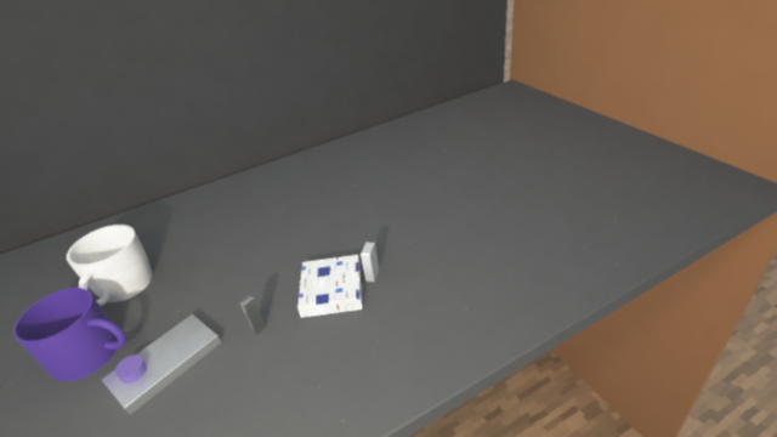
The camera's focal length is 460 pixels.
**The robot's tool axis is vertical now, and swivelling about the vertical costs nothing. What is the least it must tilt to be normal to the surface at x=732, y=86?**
90°.

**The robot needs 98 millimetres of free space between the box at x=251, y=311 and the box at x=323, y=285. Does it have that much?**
No.

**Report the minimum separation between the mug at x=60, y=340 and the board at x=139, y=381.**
21 millimetres.

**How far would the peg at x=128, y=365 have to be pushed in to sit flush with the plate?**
13 millimetres.

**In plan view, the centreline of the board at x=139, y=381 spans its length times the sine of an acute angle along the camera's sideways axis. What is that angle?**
45°.

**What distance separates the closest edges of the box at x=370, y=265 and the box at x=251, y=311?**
157 millimetres.

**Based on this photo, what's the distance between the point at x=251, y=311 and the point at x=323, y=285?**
106 millimetres.

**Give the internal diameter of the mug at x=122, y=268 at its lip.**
87 millimetres.

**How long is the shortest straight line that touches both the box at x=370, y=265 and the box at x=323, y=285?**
8 millimetres.

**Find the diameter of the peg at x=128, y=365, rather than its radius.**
33 millimetres.

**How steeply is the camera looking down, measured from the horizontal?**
37°.

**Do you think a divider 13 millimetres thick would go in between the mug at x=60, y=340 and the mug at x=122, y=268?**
No.

